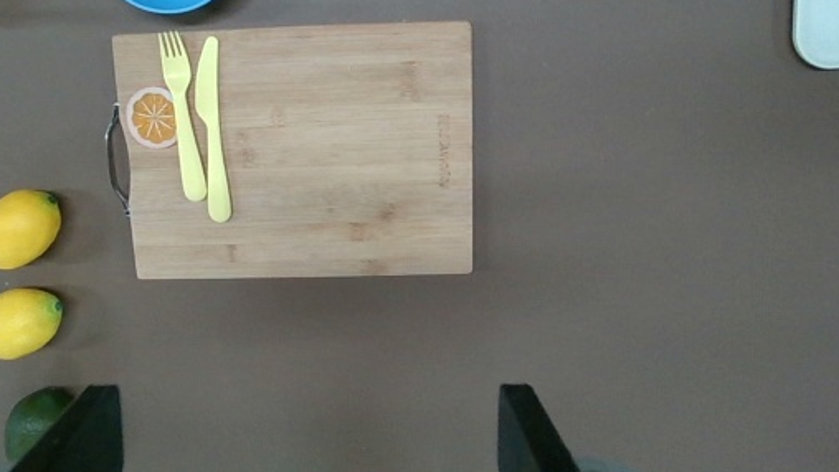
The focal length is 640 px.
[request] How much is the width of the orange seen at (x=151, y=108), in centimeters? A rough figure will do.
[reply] Something like 4 centimeters.
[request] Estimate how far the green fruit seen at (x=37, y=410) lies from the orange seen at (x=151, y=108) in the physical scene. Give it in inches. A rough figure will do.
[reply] It comes to 13 inches.
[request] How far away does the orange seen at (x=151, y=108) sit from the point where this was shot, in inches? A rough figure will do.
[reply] Around 23 inches.
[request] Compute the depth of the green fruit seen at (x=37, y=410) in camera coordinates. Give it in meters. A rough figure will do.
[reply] Approximately 0.62 meters.
